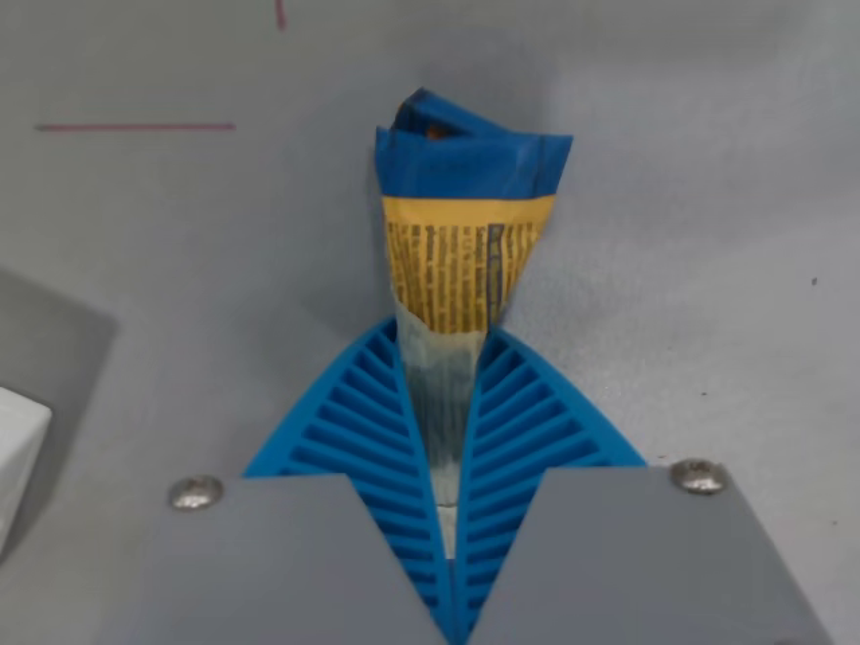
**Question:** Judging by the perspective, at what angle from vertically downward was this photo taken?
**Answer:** 23 degrees

